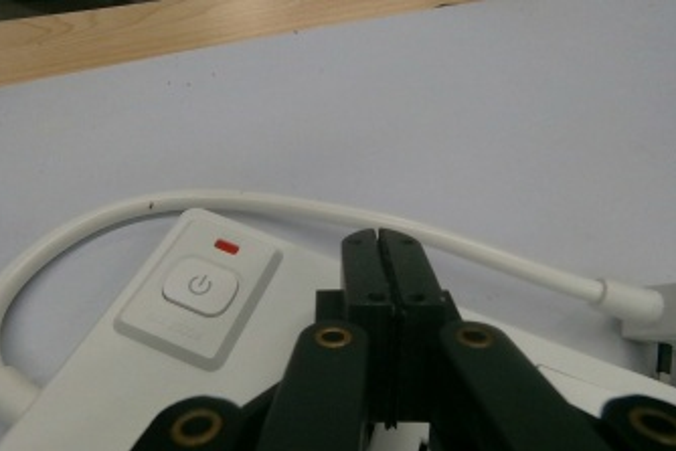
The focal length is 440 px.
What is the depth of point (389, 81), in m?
0.224
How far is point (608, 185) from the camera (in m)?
0.197
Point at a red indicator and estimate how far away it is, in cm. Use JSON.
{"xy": [223, 245], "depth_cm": 12.1}
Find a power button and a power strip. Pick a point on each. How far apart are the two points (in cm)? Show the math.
Power button: pixel (201, 286), depth ~ 11.2 cm
Power strip: pixel (197, 330), depth ~ 10.6 cm
Offset across the image ~ 1.0 cm
Depth offset = 11.2 - 10.6 = 0.6 cm
Total distance = sqrt(offset across the image**2 + depth offset**2) = sqrt(1.0**2 + 0.6**2) = 1.2 cm
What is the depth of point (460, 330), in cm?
7.4
